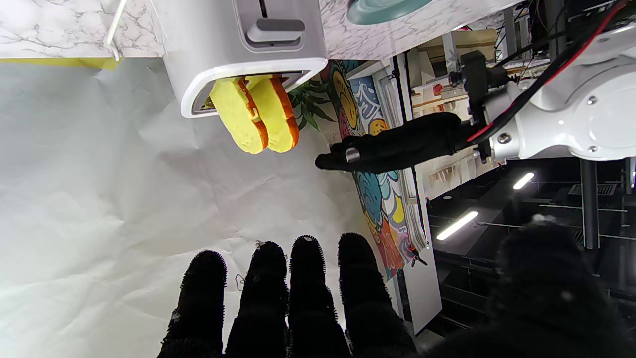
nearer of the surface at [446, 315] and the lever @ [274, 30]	The lever @ [274, 30]
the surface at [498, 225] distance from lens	162.6 in
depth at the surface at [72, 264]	26.4 in
